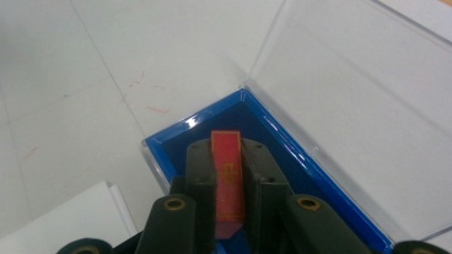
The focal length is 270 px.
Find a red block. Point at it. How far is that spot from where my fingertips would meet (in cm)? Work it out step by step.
Where the fingertips would meet: pixel (222, 162), depth ≈ 11.2 cm
Red block: pixel (225, 139), depth ≈ 10.6 cm
Forward = object depth - fingertip depth = 10.6 - 11.2 = -0.6 cm
Right of the fingertips ≈ 0.1 cm
Down from the fingertips ≈ -1.0 cm
Distance = sqrt(forward^2 + right^2 + down^2) = sqrt((-0.6)^2 + 0.1^2 + (-1.0)^2) = 1.2 cm
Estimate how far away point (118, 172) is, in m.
0.188
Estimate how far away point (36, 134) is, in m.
0.210
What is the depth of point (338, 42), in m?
0.233
